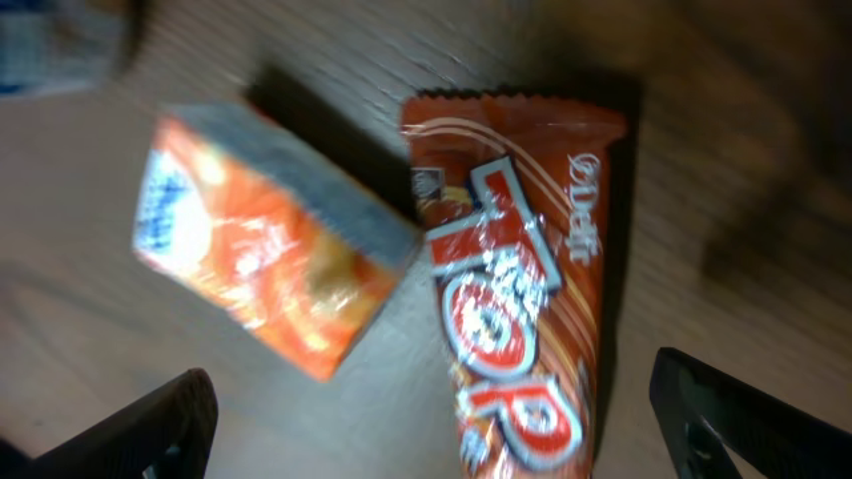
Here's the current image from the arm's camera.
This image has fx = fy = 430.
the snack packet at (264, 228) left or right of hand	Left
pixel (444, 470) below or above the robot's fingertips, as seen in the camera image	Below
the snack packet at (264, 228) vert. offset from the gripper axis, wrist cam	Up 1.1 in
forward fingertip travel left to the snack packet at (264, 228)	1.2 in
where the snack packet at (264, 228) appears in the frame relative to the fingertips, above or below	Above
